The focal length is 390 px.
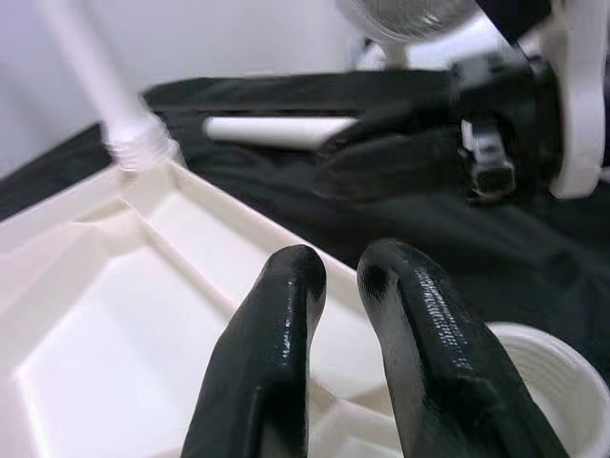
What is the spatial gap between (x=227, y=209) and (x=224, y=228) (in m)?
0.015

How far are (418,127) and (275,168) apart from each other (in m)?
0.190

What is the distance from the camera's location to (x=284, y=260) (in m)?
0.086

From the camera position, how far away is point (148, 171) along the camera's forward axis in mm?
301

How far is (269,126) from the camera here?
0.337 metres

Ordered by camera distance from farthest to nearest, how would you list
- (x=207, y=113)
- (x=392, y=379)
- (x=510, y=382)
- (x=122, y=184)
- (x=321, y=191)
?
1. (x=207, y=113)
2. (x=122, y=184)
3. (x=321, y=191)
4. (x=392, y=379)
5. (x=510, y=382)

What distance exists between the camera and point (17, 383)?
0.208 m

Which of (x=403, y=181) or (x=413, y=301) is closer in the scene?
(x=413, y=301)

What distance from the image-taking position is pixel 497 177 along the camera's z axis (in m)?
0.142

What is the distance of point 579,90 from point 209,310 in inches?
7.59

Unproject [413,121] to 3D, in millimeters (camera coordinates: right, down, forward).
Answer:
(44, -45, 163)

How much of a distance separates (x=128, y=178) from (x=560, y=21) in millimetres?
282

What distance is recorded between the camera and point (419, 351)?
0.204 feet

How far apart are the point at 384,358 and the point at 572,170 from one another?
11.1 centimetres

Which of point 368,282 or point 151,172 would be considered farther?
point 151,172

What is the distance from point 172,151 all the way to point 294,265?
26.5cm

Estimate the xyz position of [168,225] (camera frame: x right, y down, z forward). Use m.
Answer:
(-0.106, -0.003, 0.288)

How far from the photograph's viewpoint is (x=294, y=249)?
9.4cm

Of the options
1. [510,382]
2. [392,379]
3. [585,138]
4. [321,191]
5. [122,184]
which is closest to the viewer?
[510,382]

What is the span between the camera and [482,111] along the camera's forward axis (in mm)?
146

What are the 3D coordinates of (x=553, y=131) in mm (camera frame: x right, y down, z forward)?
(90, -36, 141)

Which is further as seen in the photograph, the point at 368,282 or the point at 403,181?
the point at 403,181

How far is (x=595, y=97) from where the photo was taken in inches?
5.09
